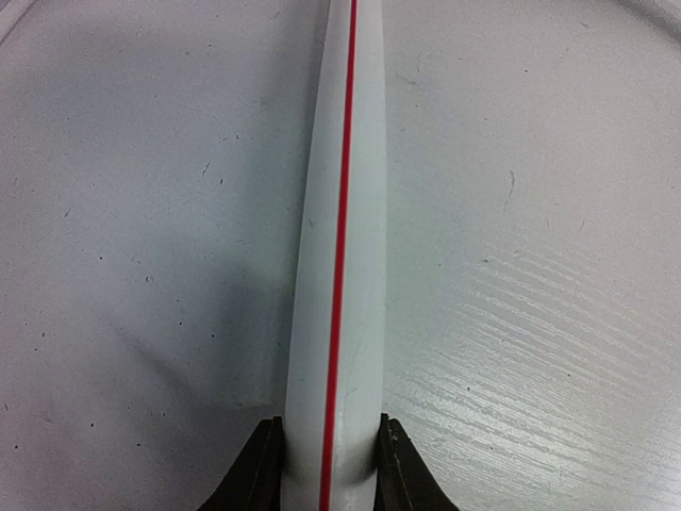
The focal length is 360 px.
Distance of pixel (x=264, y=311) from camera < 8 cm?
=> no
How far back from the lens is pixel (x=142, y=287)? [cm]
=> 11.9
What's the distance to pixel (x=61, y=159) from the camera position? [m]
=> 0.147
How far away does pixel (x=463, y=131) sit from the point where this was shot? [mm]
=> 132
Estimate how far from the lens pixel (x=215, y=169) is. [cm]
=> 13.4
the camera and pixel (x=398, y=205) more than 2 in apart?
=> yes
